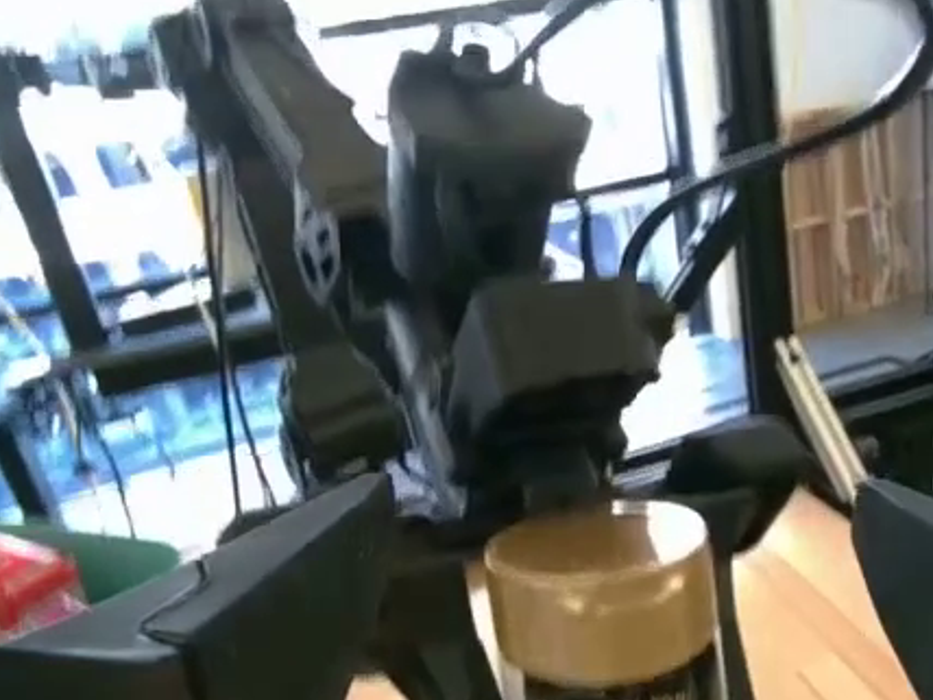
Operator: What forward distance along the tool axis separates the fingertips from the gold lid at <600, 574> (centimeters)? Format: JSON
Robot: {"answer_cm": 3}
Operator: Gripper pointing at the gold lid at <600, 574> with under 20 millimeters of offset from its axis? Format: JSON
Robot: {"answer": false}
